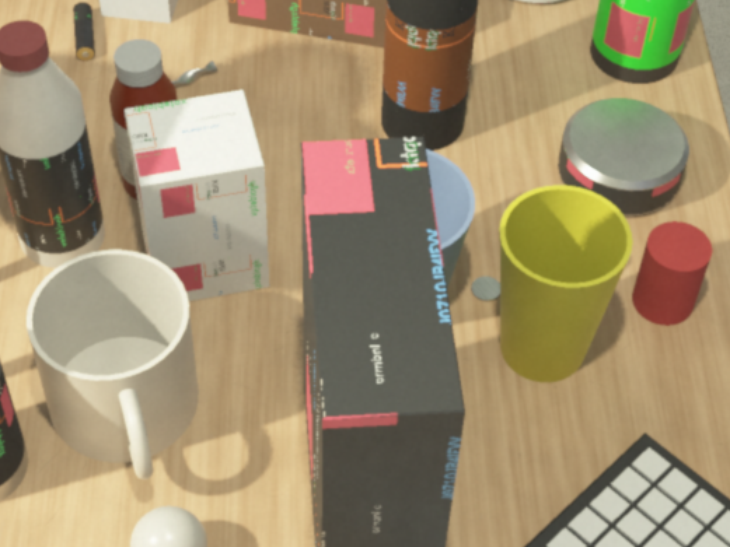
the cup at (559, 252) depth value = 35.3 inches
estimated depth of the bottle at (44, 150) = 34.2 inches
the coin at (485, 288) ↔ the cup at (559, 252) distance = 2.8 inches
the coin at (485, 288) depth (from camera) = 37.5 inches
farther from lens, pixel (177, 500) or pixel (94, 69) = Pixel (94, 69)
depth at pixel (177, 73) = 42.1 inches
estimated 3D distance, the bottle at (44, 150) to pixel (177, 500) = 8.8 inches
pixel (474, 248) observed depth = 38.4 inches
